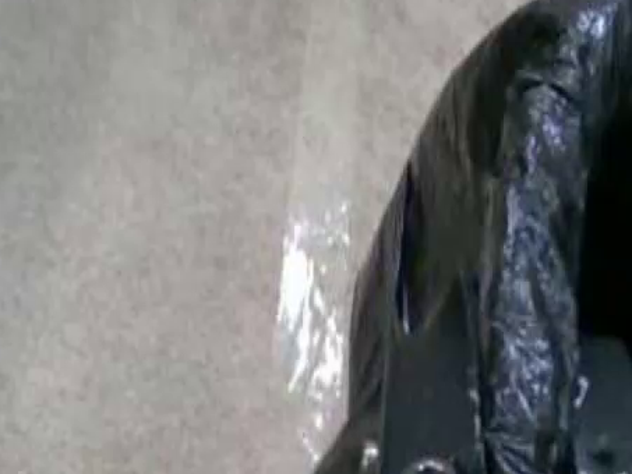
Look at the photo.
Check which of the surface at [282, 427] and the surface at [161, 42] is farther from the camera.
=> surface at [161, 42]
Between the surface at [262, 319] and the surface at [282, 144], which is at greater depth?
=> surface at [282, 144]
Estimate the distance between the camera and the surface at [116, 138]. Use millimeters. Number only.
=> 509
How far does the surface at [313, 95] lie from the point of view of this shot, in millimeters? Number only.
=> 544
Estimate the real-world distance between the surface at [282, 427] and the surface at [262, 319]. Use millimeters. Number only.
=> 59
Compute the depth of the surface at [196, 149] in camera coordinates. Use millimeters. Number only.
=> 509
